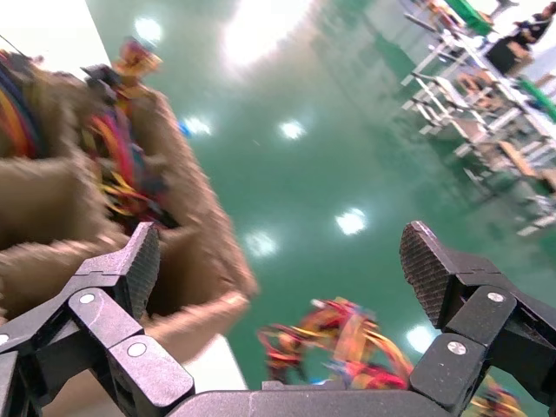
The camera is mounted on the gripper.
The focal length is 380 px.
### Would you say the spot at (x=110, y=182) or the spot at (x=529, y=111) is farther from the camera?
The spot at (x=529, y=111)

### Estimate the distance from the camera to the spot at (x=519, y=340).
9.5 centimetres

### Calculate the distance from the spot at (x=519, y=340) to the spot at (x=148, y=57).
38.7 centimetres

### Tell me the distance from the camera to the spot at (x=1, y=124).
35.7 centimetres

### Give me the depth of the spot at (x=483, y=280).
11.3 centimetres

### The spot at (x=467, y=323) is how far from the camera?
9.2 centimetres

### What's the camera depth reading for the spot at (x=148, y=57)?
37.7 centimetres

